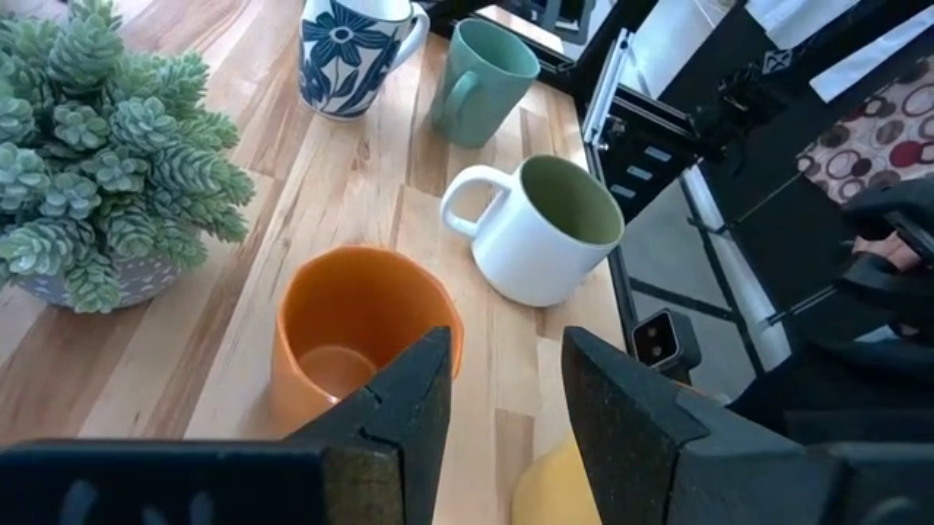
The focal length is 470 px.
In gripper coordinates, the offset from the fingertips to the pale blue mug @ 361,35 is 9.7 cm to the left, 10.0 cm up and 31.5 cm forward.
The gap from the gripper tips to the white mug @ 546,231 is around 23.7 cm.
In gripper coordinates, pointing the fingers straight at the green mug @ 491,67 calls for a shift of 0.7 cm to the right and 7.9 cm up.
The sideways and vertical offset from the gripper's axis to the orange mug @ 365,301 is 7.0 cm to the left and 5.5 cm down.
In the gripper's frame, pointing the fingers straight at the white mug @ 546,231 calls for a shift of 4.4 cm to the right and 3.6 cm down.
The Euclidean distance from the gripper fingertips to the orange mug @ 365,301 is 17.4 cm.
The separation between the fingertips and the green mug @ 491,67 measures 37.0 cm.
